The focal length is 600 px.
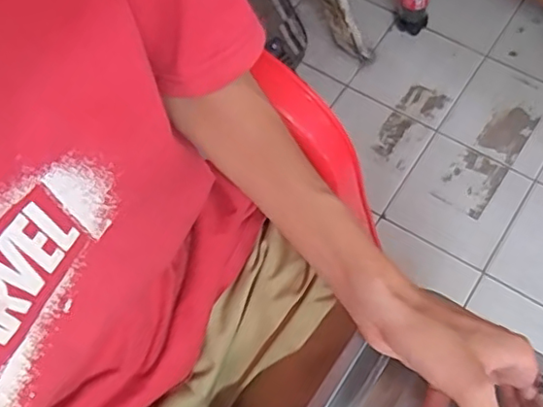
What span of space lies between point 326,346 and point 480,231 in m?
0.680

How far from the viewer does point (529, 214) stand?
104.1 cm

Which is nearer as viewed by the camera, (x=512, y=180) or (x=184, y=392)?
(x=184, y=392)

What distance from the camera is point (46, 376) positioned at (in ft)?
1.290

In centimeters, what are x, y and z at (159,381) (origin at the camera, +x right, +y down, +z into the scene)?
(-8.1, 13.3, 46.7)

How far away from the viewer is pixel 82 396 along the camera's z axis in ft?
1.488

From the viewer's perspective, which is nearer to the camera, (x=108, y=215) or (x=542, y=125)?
(x=108, y=215)

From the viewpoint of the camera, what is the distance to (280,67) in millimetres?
510

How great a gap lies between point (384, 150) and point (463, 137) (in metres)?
0.157

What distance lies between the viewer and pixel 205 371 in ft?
1.618

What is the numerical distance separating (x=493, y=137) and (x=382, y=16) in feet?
1.269

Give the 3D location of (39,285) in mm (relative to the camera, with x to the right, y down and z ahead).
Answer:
(-138, 49, 390)

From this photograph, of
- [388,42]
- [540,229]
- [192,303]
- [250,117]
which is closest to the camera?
[250,117]

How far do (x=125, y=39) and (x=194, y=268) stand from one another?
20.4 centimetres

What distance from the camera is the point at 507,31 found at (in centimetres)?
123.0

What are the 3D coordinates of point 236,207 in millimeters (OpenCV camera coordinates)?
(-28, 3, 523)

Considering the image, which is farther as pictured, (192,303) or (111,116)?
(192,303)

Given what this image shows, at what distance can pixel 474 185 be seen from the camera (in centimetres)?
107.3

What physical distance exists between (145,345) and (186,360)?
3.3 cm

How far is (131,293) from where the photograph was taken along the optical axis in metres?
0.459

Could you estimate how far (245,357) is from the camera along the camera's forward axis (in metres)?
0.507

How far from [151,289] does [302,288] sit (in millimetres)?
117

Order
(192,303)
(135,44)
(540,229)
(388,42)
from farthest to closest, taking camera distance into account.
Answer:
(388,42)
(540,229)
(192,303)
(135,44)
